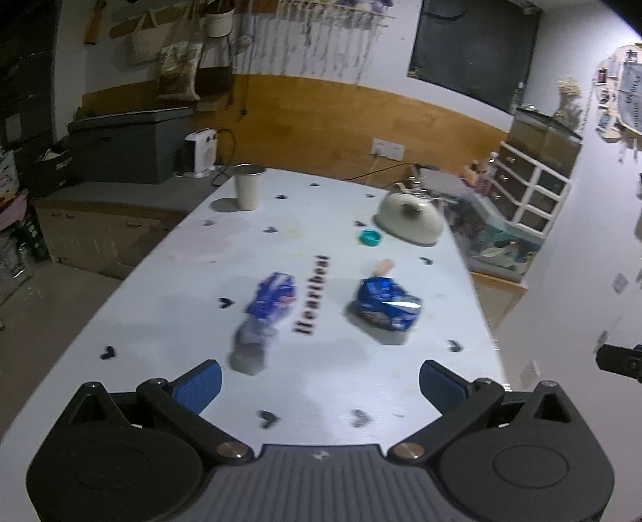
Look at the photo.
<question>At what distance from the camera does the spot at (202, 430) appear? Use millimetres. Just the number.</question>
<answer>67</answer>
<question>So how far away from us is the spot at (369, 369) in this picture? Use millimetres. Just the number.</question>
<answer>426</answer>
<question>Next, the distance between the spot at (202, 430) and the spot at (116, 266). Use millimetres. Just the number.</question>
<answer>1788</answer>
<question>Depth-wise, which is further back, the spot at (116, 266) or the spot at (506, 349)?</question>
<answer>spot at (116, 266)</answer>
